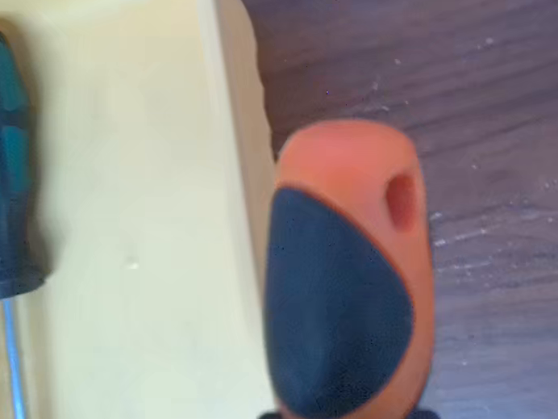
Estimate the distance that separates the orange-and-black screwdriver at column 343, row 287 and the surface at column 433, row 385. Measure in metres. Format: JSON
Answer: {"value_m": 0.153}
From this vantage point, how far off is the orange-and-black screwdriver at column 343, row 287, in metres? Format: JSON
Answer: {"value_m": 0.071}
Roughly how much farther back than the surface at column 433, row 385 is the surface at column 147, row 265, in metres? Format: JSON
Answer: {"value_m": 0.037}
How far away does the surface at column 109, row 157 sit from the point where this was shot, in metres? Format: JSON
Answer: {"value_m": 0.249}
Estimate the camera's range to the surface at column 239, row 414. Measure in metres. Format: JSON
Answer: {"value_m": 0.230}
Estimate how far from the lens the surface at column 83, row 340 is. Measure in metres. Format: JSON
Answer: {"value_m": 0.255}
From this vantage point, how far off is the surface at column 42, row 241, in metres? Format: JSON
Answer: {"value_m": 0.261}
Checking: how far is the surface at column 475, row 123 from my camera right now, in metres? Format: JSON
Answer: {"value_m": 0.197}
